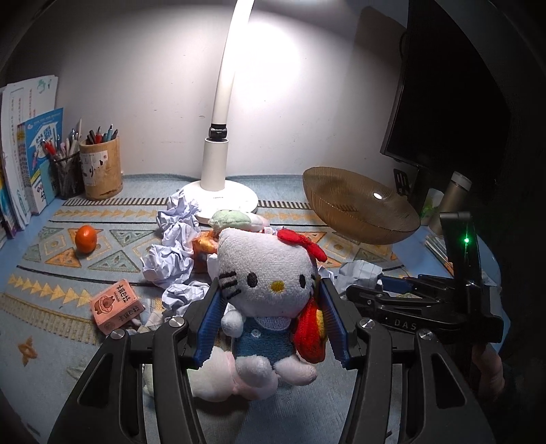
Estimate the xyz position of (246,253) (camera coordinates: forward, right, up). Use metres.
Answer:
(0.101, -0.012, -0.012)

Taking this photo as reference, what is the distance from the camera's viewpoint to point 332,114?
1.433 ft

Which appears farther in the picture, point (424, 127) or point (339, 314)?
point (424, 127)

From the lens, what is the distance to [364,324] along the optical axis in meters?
0.072

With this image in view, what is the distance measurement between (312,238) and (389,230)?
0.441 ft

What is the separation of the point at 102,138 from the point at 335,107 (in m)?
0.522

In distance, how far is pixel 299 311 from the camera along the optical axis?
99 millimetres

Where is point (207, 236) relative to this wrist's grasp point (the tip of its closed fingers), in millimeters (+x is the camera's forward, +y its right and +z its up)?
(126, -79, 24)

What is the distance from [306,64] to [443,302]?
19.20 inches

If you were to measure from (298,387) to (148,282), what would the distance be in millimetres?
206

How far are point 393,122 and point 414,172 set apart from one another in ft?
0.931

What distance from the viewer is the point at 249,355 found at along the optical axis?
87mm

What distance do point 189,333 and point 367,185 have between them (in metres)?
0.537

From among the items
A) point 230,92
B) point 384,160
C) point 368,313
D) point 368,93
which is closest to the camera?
point 368,313

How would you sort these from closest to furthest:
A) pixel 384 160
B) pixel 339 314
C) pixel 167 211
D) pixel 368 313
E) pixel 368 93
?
pixel 339 314
pixel 368 313
pixel 167 211
pixel 368 93
pixel 384 160

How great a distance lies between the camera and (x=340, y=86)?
1.294 feet

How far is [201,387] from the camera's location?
12.1cm

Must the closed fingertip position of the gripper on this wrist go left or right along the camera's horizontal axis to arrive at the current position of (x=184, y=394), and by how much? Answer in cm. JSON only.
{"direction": "left", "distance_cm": 2.5}

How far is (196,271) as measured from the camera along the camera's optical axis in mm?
255

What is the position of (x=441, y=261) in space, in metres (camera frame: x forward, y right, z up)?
(0.378, 0.412, -0.081)

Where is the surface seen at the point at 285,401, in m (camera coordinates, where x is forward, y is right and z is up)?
(0.143, 0.014, -0.158)

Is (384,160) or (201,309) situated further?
(384,160)

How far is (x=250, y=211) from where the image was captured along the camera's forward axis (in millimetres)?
364

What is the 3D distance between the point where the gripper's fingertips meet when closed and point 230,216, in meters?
0.131

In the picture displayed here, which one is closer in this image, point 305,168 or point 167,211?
point 167,211

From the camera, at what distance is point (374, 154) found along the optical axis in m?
0.521

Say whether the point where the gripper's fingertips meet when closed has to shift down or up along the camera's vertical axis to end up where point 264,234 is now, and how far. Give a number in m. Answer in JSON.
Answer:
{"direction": "up", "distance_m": 0.031}
